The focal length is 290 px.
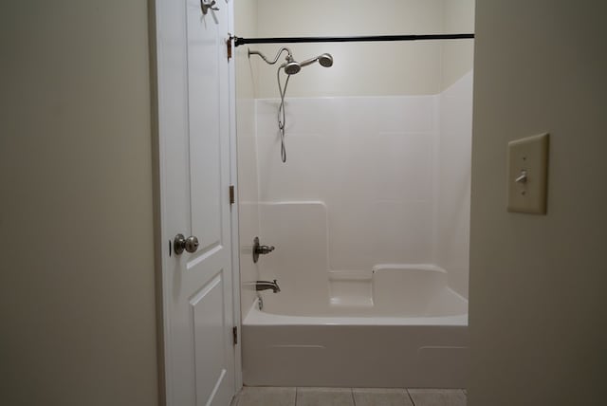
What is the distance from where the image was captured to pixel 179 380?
0.86 meters

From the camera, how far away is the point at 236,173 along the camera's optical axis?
1.49 m

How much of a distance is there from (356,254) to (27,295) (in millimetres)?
1973

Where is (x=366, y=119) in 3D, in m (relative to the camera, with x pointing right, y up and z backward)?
(0.47, 0.62, -2.13)

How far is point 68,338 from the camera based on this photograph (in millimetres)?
486

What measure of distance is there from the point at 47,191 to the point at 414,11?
261 centimetres

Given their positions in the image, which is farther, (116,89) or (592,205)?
(116,89)

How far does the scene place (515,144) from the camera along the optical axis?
449 mm

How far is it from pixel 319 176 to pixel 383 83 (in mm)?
891

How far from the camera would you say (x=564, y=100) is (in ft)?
1.16

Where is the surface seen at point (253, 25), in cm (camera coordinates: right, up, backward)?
(-36, 128, -207)

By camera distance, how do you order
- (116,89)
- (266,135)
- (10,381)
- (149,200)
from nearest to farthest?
(10,381) < (116,89) < (149,200) < (266,135)

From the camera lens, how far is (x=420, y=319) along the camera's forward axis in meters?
1.53

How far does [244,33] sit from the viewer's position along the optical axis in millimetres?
1759

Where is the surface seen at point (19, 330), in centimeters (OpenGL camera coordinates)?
(-40, -18, -41)

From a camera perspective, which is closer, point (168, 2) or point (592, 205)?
point (592, 205)

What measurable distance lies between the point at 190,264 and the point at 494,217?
85cm

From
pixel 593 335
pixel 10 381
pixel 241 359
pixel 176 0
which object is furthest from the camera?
pixel 241 359

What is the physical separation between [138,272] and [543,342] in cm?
78

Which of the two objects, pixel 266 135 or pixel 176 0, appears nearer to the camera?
pixel 176 0

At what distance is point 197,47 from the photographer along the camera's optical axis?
102 cm

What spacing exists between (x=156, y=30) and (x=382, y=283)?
1.99m

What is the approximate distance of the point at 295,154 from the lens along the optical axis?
7.09 ft
